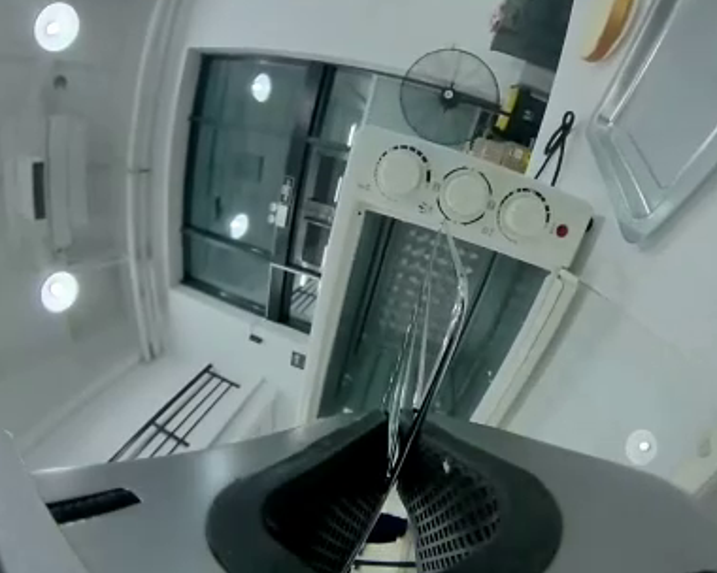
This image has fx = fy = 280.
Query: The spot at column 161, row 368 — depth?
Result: Roughly 4.15 meters.
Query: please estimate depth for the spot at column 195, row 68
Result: I'd say 3.05 meters.
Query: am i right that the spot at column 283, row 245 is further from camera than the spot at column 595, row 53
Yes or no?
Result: yes
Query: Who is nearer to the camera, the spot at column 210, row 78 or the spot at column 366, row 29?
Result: The spot at column 366, row 29 is closer.
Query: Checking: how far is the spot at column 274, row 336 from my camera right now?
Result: It's about 3.91 meters away.
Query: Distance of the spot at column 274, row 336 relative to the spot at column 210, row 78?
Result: Around 3.65 meters, point to point.
